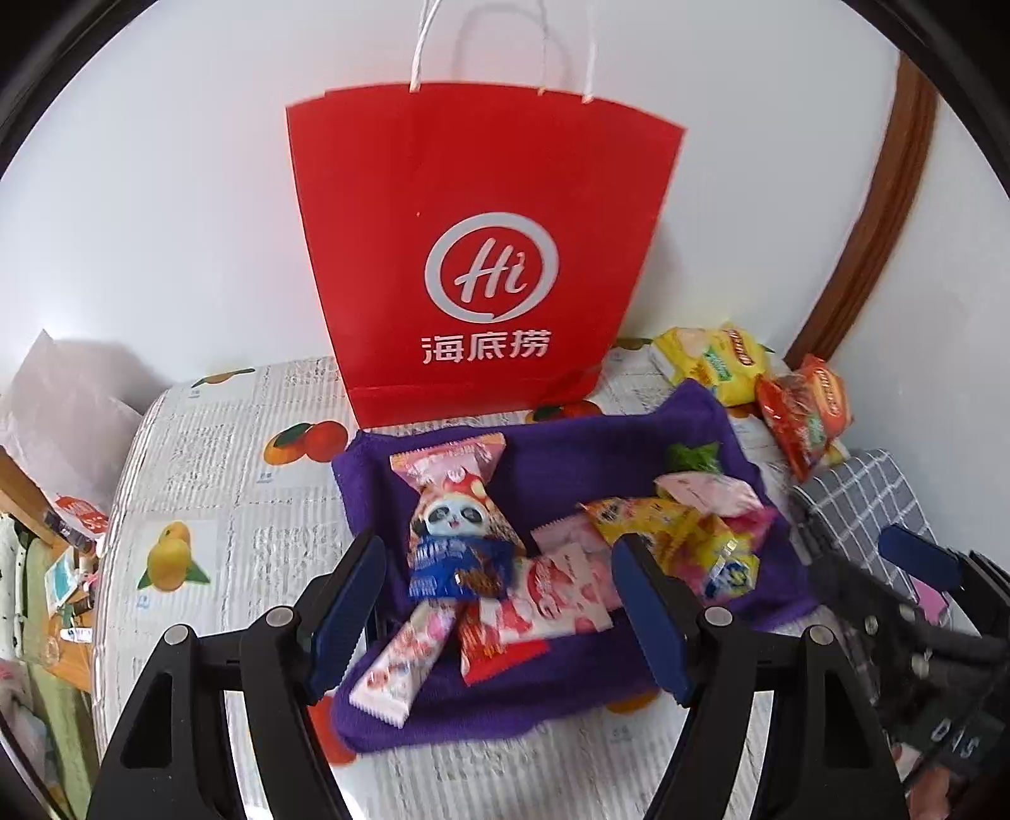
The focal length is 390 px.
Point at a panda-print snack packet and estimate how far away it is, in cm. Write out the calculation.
Pixel: (450, 474)
Opposite edges: (409, 530), (501, 514)
Size in the image = sqrt((501 - 409)**2 + (530 - 514)**2) = 93 px
Real size ~ 6.2 cm
Depth = focal length * real size / size in the image = 390 * 6.2 / 93 = 26.0 cm
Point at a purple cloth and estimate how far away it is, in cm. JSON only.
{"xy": [555, 465], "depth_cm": 31.5}
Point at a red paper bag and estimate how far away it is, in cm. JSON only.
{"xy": [478, 226], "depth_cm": 19.9}
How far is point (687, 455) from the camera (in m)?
0.288
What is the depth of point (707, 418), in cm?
33.1
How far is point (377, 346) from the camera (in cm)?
26.3
